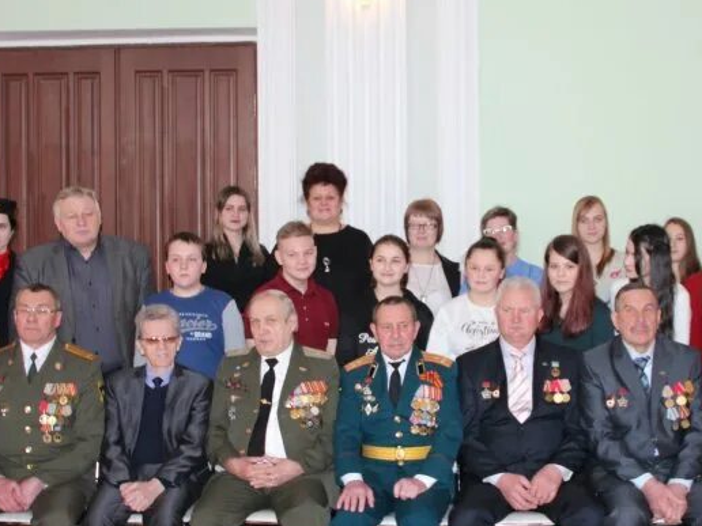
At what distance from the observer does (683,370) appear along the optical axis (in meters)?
4.02

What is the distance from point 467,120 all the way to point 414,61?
0.44m

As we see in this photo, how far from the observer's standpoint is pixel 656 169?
603 centimetres

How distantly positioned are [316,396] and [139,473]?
719mm

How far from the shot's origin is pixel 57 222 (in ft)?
15.3

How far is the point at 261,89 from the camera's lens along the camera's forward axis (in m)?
6.24

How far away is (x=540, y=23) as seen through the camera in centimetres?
609

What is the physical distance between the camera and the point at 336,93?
613 centimetres

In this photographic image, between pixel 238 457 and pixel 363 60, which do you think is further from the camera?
pixel 363 60

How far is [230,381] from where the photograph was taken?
4.18 meters

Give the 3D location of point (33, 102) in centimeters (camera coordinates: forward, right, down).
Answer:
(677, -188, -95)

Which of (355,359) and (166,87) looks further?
(166,87)

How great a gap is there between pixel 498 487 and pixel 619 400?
0.55 meters

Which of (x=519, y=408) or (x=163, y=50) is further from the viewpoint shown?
(x=163, y=50)

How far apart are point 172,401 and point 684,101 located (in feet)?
11.2

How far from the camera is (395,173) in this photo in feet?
20.0

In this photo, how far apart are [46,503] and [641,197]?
3563 mm

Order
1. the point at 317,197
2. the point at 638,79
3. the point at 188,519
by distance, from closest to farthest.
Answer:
the point at 188,519
the point at 317,197
the point at 638,79

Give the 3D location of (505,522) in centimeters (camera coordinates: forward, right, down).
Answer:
(384, 54, 91)

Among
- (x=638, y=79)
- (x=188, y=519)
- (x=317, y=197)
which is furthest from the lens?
(x=638, y=79)

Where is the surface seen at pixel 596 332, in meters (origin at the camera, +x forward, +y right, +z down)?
(4.43, 1.00, 0.28)

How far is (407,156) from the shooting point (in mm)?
6101

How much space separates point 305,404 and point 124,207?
2915 millimetres
